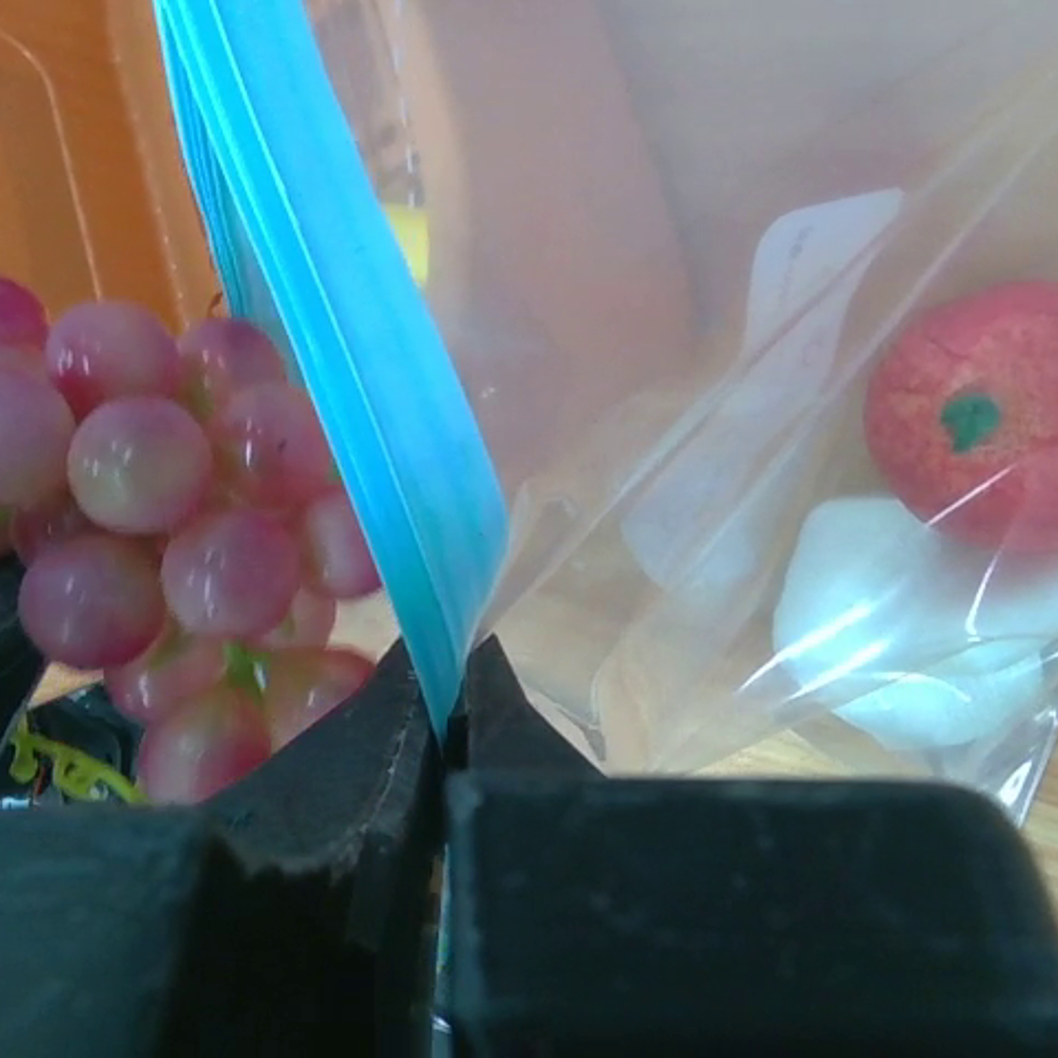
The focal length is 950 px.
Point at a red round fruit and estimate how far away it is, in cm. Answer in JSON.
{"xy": [1017, 402], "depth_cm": 26.5}
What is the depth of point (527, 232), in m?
0.349
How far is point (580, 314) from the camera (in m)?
0.345
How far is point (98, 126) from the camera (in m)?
0.450
